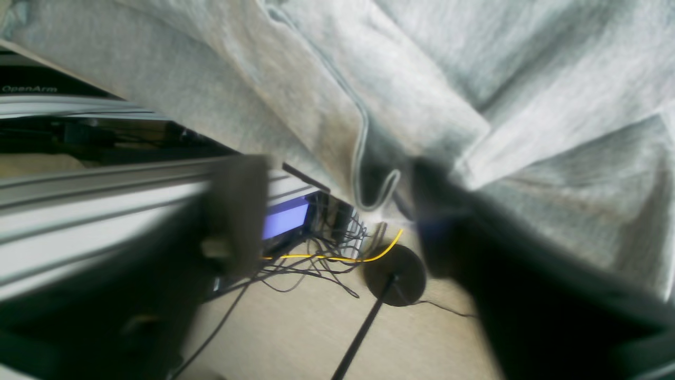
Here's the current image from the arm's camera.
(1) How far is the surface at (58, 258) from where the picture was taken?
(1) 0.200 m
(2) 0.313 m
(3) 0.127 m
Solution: (1)
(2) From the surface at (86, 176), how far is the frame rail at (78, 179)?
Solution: 0.008 m
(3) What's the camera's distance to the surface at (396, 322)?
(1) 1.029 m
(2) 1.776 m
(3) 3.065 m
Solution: (1)
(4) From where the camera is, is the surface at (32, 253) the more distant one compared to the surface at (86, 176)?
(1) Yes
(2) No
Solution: (2)
